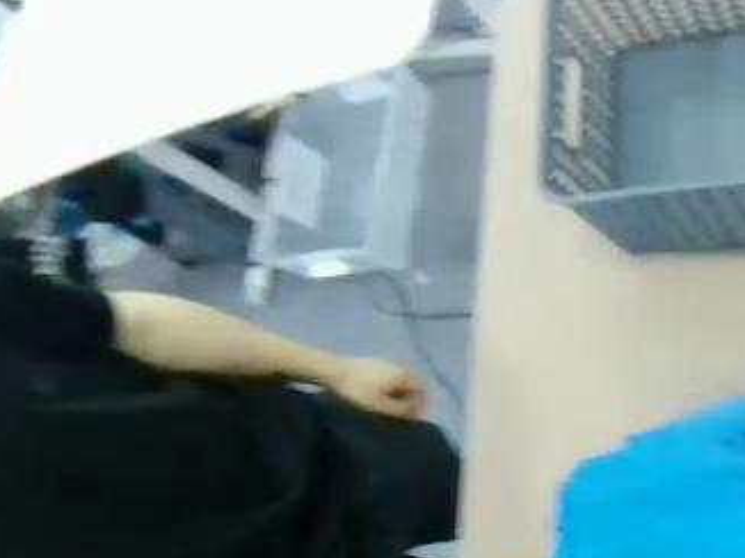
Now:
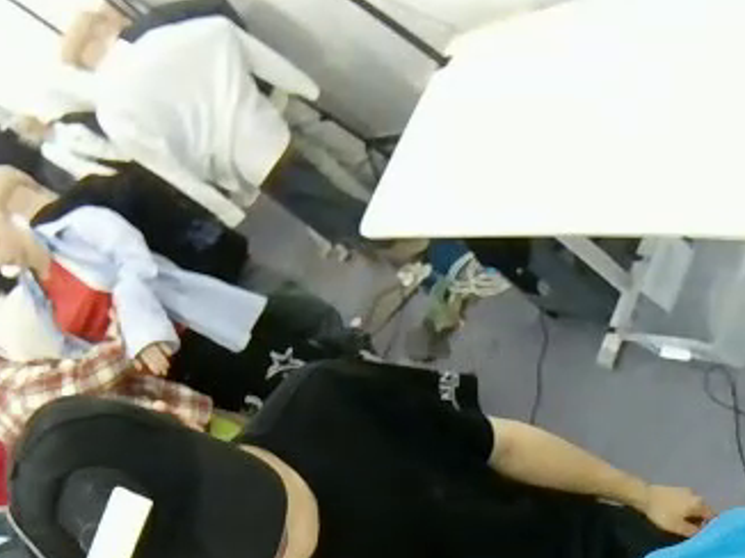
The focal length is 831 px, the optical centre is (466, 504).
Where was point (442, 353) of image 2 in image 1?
hidden
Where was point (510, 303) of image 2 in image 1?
[144, 266]
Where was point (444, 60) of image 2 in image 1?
[17, 3]
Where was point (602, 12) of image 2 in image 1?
out of view
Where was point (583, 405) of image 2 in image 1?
hidden
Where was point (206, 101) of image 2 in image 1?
out of view
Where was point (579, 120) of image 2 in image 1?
[163, 11]
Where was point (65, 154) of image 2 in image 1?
out of view
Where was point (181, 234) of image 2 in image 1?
out of view
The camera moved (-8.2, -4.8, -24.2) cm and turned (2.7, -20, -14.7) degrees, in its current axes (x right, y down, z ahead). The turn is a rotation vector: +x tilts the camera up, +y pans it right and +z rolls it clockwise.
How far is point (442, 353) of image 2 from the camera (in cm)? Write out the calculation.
Match in image 1: hidden, so can't triangulate
Depth ≈ 305.0 cm
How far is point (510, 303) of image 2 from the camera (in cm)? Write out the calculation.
Match in image 1: (144, 266)
Lens distortion: too large to triangulate
Depth ≈ 285.5 cm
